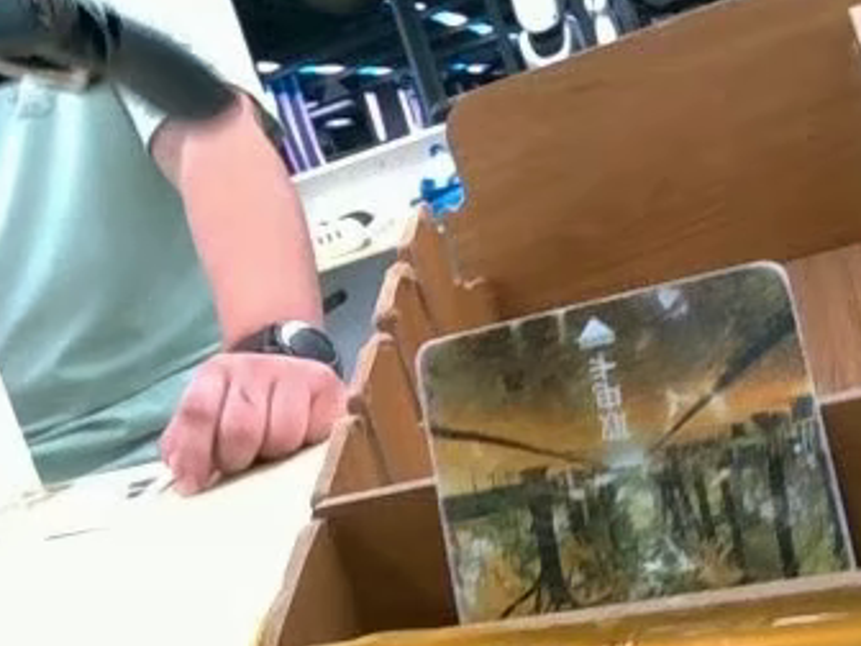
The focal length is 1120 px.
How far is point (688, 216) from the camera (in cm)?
26.1
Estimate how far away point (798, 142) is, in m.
0.247
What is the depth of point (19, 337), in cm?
96.4
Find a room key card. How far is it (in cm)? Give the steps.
Position in the image: (636, 447)
Edge pixels: (436, 481), (817, 413)
Size in pixels = sqrt((817 - 436)^2 + (481 - 413)^2) = 387 px
Physical size: about 5.3 cm
Distance from the camera = focal length * physical size / size in pixels = 1120 * 5.3 / 387 = 15.3 cm
